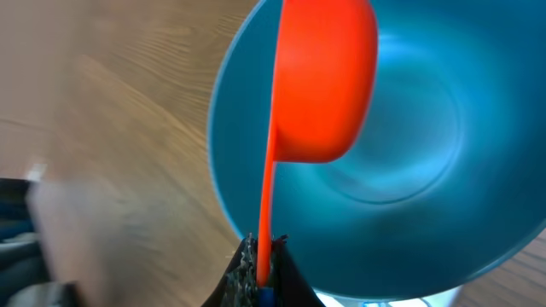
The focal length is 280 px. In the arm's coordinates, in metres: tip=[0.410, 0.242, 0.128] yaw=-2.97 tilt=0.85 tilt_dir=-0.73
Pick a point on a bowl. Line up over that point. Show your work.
Bowl: at (404, 217)
Going straight down, the gripper lands at: (349, 237)
Gap right in the picture ≈ 0.027 m
Gap up in the picture ≈ 0.011 m
Picture right, in the arm's axes = (cos(yaw), sin(yaw)) = (cos(-2.97), sin(-2.97)) = (-0.985, -0.171)
Picture up, in the arm's axes = (-sin(yaw), cos(yaw)) = (0.171, -0.985)
Move = gap right × picture right + gap up × picture up = 0.027 × (-0.985, -0.171) + 0.011 × (0.171, -0.985) = (-0.025, -0.015) m
New position = tip + move = (0.410, 0.242) + (-0.025, -0.015) = (0.385, 0.227) m
Distance to move = √((-0.025)² + (-0.015)²) = 0.029 m
Lined up before moving (within 0.02 m)? 0.029 ≥ 0.02, so no
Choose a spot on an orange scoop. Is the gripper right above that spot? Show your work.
Orange scoop: at (327, 41)
Going straight down, the gripper lands at: (349, 237)
Gap right in the picture ≈ 0.028 m (measured parallel to the ground, though from here the point appears left of the landing spot)
Gap up in the picture ≈ 0.066 m
Picture right, in the arm's axes = (cos(yaw), sin(yaw)) = (cos(-2.97), sin(-2.97)) = (-0.985, -0.171)
Picture up, in the arm's axes = (-sin(yaw), cos(yaw)) = (0.171, -0.985)
Move = gap right × picture right + gap up × picture up = 0.028 × (-0.985, -0.171) + 0.066 × (0.171, -0.985) = (-0.016, -0.070) m
New position = tip + move = (0.410, 0.242) + (-0.016, -0.070) = (0.394, 0.172) m
Distance to move = √((-0.016)² + (-0.070)²) = 0.072 m
Lined up (within 0.02 m)? 0.072 ≥ 0.02, so no
